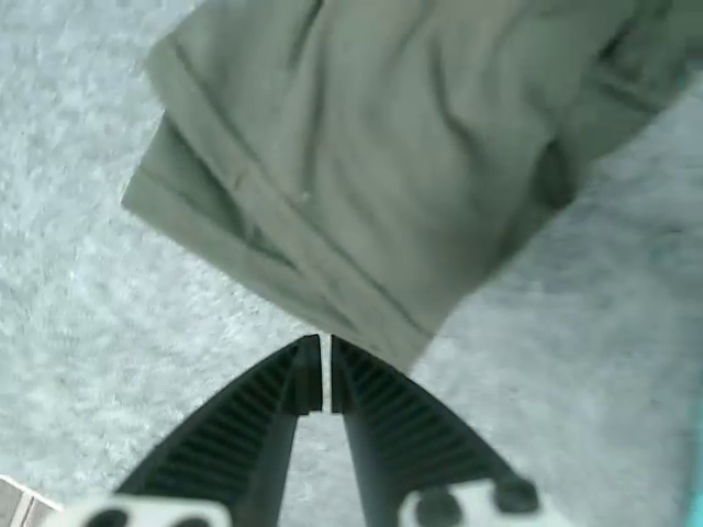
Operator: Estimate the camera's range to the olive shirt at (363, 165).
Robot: Roughly 19.6 cm.
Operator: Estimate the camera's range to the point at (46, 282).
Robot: Looks like 22.7 cm.
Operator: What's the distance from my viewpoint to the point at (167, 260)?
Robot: The camera is 21.8 cm from the point at (167, 260).
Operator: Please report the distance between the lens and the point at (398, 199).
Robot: Looks like 19.5 cm.
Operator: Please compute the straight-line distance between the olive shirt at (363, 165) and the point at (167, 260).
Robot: Estimated: 9.6 cm.
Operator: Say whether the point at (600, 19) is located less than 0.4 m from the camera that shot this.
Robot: Yes.
